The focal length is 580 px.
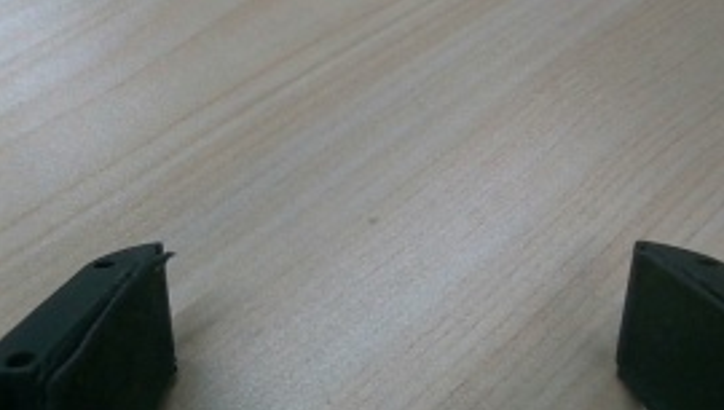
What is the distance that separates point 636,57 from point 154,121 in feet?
0.377

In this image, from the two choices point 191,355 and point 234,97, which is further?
point 234,97

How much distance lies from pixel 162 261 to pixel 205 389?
1.23 inches

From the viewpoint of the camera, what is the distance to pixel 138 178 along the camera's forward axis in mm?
121

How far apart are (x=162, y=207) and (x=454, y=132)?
0.064 m

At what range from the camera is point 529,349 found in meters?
0.104

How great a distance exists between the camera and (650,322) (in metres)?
0.084

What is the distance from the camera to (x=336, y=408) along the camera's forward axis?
9.8 centimetres

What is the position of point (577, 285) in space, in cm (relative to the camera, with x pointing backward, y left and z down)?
(-11.1, -4.1, 1.5)

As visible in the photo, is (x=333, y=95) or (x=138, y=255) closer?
(x=138, y=255)

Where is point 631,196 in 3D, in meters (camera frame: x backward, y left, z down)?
(-0.122, -0.056, -0.002)

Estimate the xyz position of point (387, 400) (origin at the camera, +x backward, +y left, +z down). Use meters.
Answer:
(-0.099, -0.004, 0.034)

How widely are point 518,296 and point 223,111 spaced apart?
7.5 cm

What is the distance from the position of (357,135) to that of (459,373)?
0.183 feet

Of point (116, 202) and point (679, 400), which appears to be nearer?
point (679, 400)

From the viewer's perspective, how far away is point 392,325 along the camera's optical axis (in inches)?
4.17

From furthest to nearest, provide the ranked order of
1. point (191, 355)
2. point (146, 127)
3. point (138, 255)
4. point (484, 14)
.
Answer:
point (484, 14)
point (146, 127)
point (191, 355)
point (138, 255)

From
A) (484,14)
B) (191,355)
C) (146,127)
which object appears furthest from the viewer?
(484,14)

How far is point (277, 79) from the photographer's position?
0.449 feet

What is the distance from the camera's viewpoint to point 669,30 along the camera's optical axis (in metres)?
0.149

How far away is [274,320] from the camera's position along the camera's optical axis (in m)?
0.106

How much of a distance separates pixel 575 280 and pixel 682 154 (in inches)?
1.66

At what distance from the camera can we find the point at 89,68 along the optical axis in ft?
0.450
